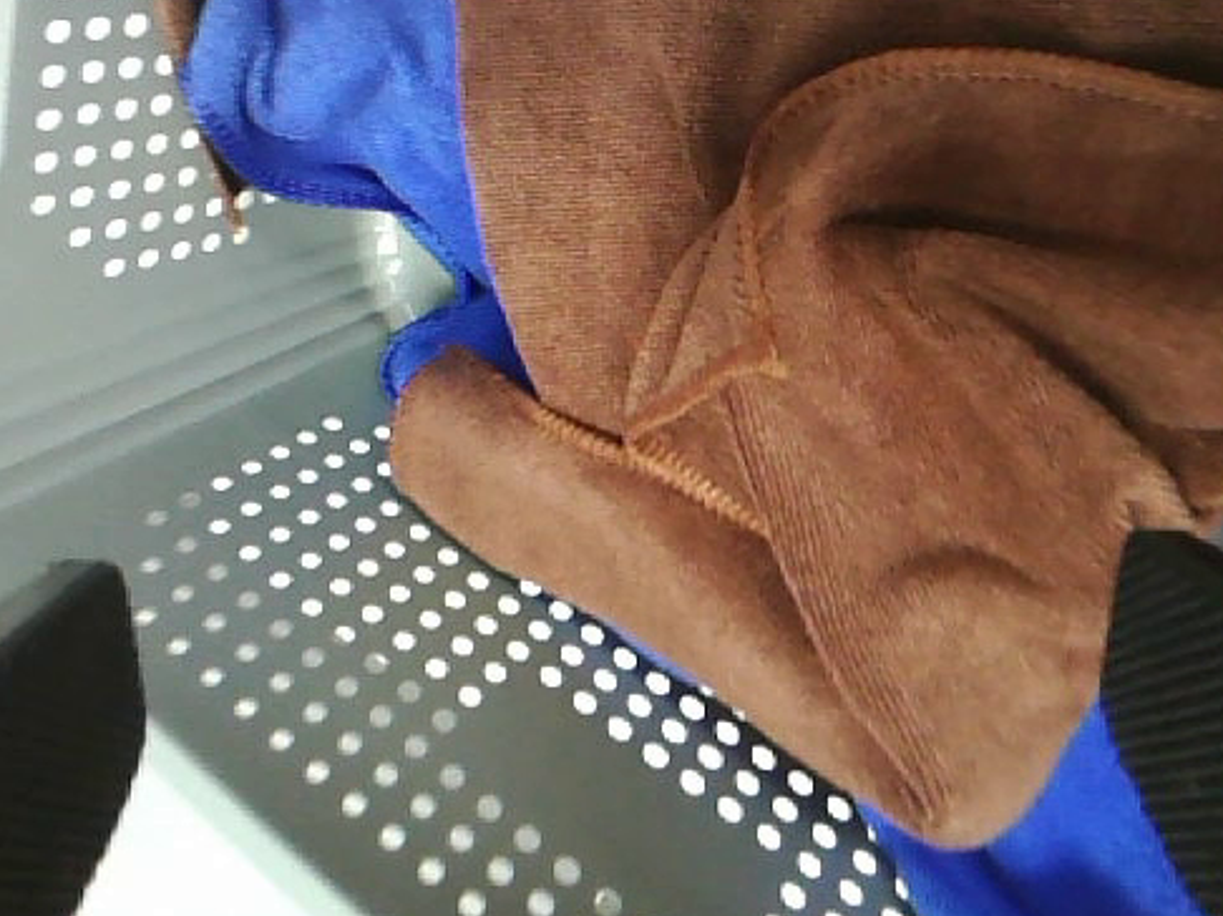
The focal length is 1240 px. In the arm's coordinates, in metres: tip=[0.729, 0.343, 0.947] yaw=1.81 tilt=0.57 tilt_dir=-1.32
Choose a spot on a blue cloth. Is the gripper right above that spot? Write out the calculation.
Blue cloth: pixel (318, 41)
Spot straight below the gripper: (988, 280)
Error right in the picture ≈ -0.159 m
Error up in the picture ≈ 0.026 m
Picture right, in the arm's axes = (cos(yaw), sin(yaw)) = (cos(1.81), sin(1.81)) = (-0.237, 0.972)
Picture up, in the arm's axes = (-sin(yaw), cos(yaw)) = (-0.972, -0.237)
Move = error right * picture right + error up * picture up = -0.159 * (-0.237, 0.972) + 0.026 * (-0.972, -0.237) = (0.012, -0.161) m
Goal = tip + move = (0.729, 0.343) + (0.012, -0.161) = (0.741, 0.182) m
Distance to move = sqrt(0.012^2 + (-0.161)^2) = 0.161 m
Lined up (within 0.02 m)? 0.161 >= 0.02, so no
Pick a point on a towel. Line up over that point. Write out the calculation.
Towel: pixel (894, 265)
Spot straight below the gripper: (988, 280)
Error right in the picture ≈ -0.017 m
Error up in the picture ≈ -0.001 m
Picture right, in the arm's axes = (cos(yaw), sin(yaw)) = (cos(1.81), sin(1.81)) = (-0.237, 0.972)
Picture up, in the arm's axes = (-sin(yaw), cos(yaw)) = (-0.972, -0.237)
Move = error right * picture right + error up * picture up = -0.017 * (-0.237, 0.972) + (-0.001) * (-0.972, -0.237) = (0.005, -0.016) m
Goal = tip + move = (0.729, 0.343) + (0.005, -0.016) = (0.734, 0.327) m
Distance to move = sqrt(0.005^2 + (-0.016)^2) = 0.017 m
Lined up already (within 0.02 m)? 0.017 < 0.02, so yes
